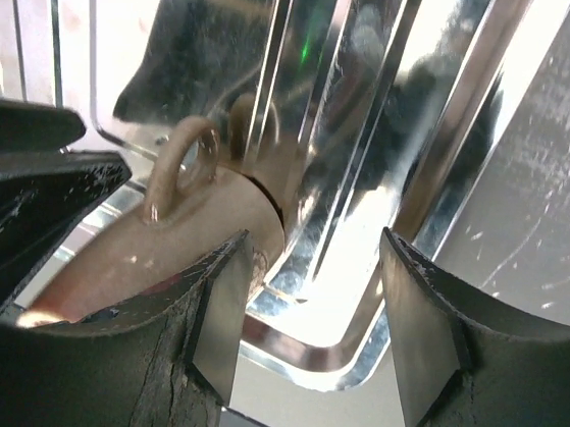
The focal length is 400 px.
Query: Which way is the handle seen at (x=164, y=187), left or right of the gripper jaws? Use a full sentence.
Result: The handle seen at (x=164, y=187) lies to the gripper's left.
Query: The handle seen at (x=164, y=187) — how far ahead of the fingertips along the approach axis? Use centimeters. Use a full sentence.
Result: The forward offset of the handle seen at (x=164, y=187) from the gripper's fingertips along the gripper's pointing direction is 0.9cm.
